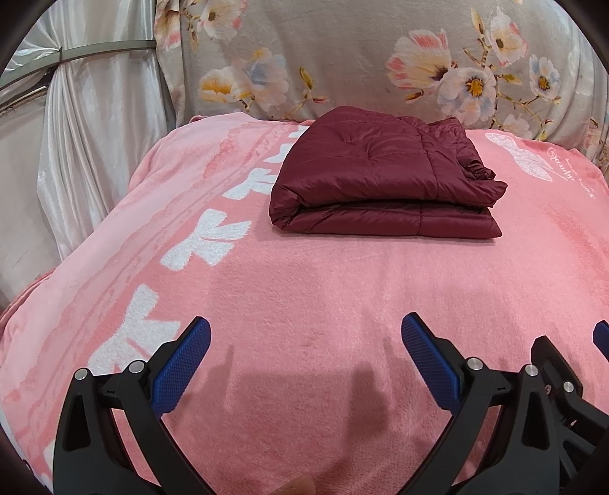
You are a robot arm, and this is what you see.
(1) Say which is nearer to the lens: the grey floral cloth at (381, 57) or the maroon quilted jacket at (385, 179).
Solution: The maroon quilted jacket.
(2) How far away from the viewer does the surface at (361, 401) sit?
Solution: 111 mm.
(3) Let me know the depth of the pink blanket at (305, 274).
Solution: 197 mm.
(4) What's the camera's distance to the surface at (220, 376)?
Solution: 132 mm.
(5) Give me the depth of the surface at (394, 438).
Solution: 89 mm.
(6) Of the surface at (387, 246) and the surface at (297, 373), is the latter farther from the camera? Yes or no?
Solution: No.
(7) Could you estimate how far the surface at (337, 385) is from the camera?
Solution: 121 mm.
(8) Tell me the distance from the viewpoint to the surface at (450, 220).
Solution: 191 mm.
